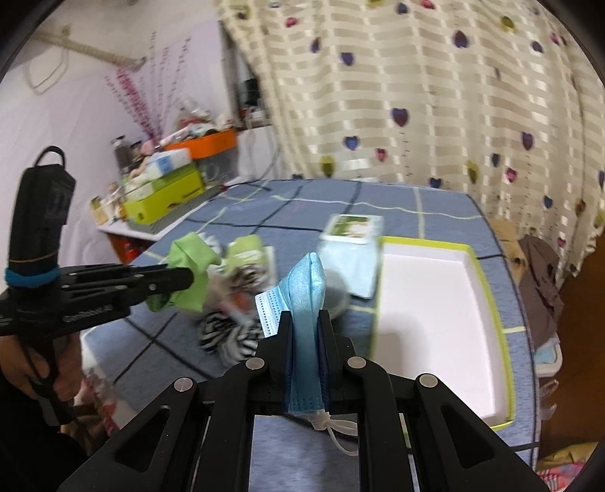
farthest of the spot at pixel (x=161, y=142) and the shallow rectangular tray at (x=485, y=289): the spot at pixel (x=161, y=142)
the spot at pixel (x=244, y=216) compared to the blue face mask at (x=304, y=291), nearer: the blue face mask at (x=304, y=291)
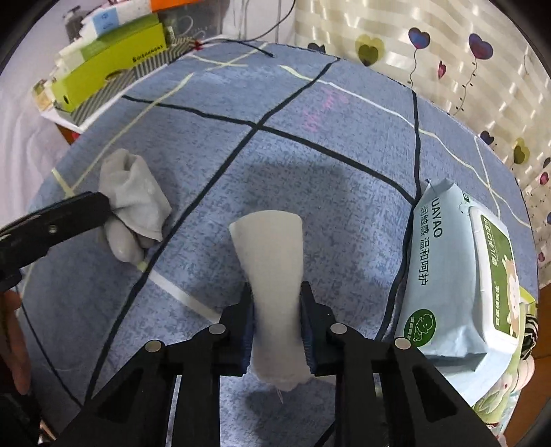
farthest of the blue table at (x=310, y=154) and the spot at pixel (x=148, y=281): the blue table at (x=310, y=154)
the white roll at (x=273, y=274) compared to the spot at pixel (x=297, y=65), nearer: the white roll at (x=273, y=274)
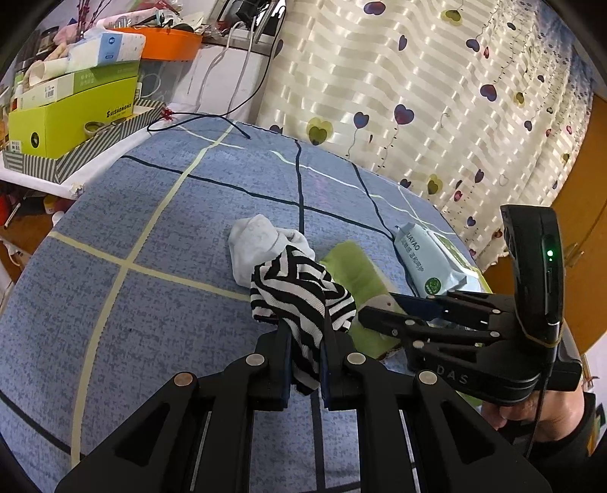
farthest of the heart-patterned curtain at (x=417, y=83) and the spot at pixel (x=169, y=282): the heart-patterned curtain at (x=417, y=83)
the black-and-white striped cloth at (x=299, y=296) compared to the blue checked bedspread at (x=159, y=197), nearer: the black-and-white striped cloth
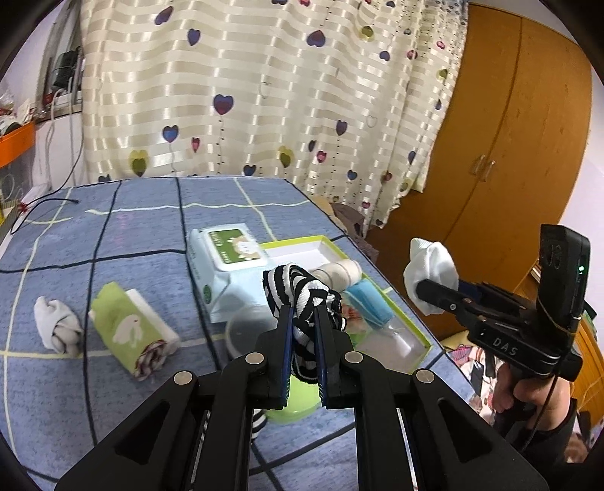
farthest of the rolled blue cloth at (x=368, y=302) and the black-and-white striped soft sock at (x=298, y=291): the rolled blue cloth
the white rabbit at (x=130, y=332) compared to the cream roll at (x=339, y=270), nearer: the white rabbit
